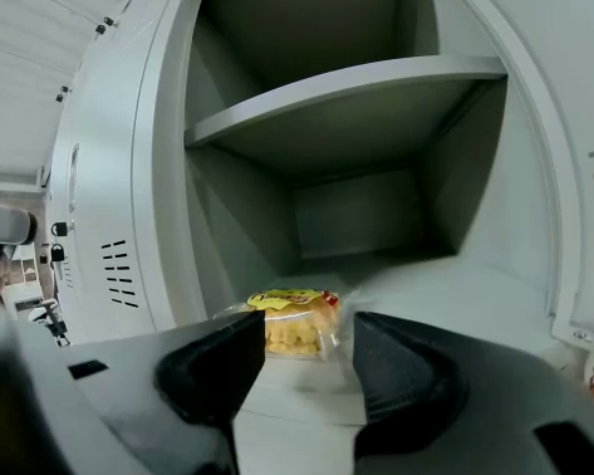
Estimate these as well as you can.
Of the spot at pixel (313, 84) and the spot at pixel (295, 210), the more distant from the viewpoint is the spot at pixel (295, 210).
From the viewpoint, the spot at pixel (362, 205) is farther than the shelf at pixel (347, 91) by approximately 0.328 meters.
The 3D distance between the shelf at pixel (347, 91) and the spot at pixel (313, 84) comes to 0.027 meters.
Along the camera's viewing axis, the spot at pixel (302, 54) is 0.279 meters out.
